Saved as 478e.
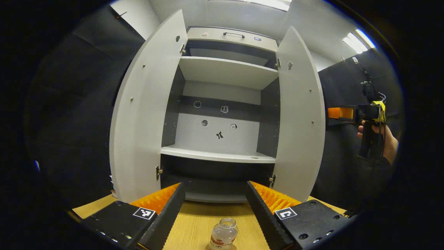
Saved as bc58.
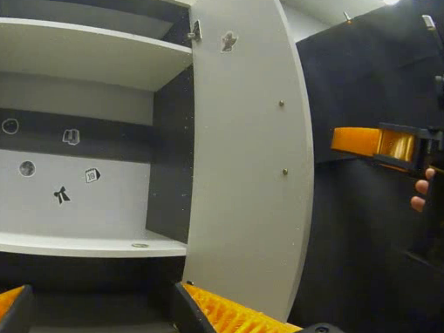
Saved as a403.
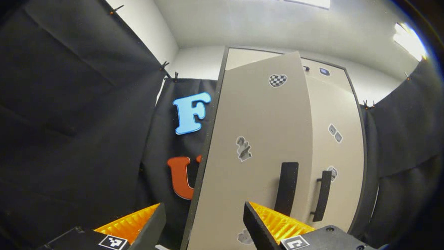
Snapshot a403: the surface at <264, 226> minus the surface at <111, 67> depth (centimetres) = -53.4
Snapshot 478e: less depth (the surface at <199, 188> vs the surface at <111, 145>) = surface at <111, 145>
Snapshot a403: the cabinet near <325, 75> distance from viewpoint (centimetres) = 46.3
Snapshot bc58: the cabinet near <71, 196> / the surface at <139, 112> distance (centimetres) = 29.8
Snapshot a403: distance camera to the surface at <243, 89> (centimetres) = 40.8
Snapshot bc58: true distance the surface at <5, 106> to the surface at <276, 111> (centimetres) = 56.5
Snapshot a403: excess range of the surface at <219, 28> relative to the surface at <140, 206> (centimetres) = 96.2
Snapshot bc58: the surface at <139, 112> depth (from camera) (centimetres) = 68.2
